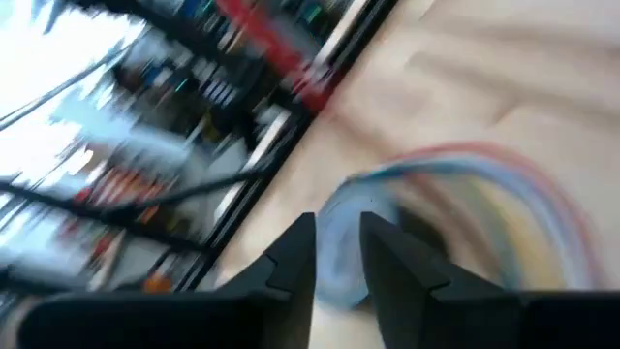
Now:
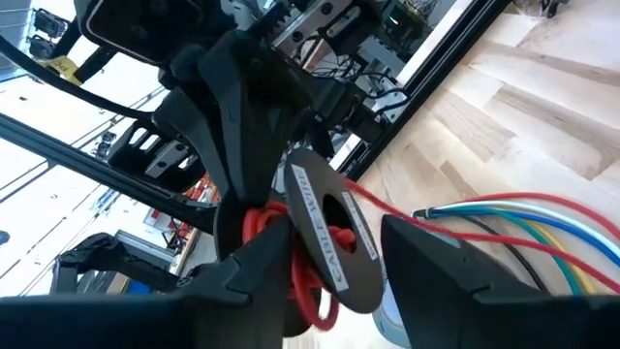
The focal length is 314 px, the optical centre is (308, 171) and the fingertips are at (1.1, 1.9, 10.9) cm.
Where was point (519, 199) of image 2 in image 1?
[443, 149]
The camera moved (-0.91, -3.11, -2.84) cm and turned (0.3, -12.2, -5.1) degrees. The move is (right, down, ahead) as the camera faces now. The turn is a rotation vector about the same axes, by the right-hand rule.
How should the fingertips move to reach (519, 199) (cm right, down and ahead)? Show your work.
Same point in image 1: (443, 149)
Lens distortion: small
Without the rotation = (443, 149) rotated by (-0.3, 12.2, 5.1) degrees = (533, 165)
Disparity in y = 165 − 199 = -34 px
Pixels from centre = 165 − 171 = -6 px
Depth = (focal length × move down − pixels from centre × move ahead) ÷ disparity = (314 × (-3.11) − (-6) × (-2.84)) ÷ (-34) = (-976.54 − 17.04) ÷ (-34) = -993.58 ÷ (-34) = 29.2 cm
Right of the camera ≈ 19.9 cm
Down from the camera ≈ 2.6 cm
Offset = (right, down, depth) − fingertips = (19.9, 2.6, 29.2) − (1.1, 1.9, 10.9) = (18.8, 0.7, 18.3) cm
Between the fingers? no
